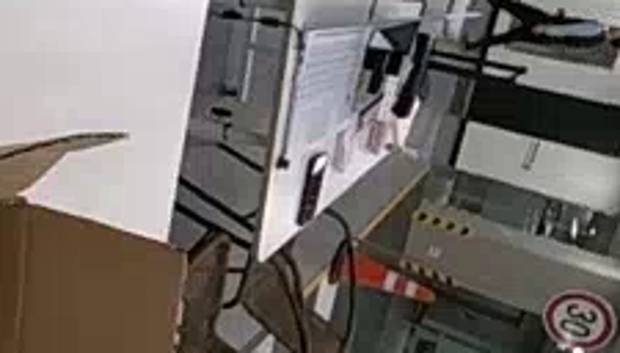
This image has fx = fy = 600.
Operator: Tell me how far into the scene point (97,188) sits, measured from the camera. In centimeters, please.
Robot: Roughly 45.0cm
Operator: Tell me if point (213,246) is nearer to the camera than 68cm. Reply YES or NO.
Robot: NO
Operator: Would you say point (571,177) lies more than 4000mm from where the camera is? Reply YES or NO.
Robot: YES
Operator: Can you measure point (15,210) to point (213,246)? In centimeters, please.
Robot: Roughly 130.7cm
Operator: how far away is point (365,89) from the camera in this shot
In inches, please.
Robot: Roughly 54.8in
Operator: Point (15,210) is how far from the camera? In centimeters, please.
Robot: Roughly 25.2cm
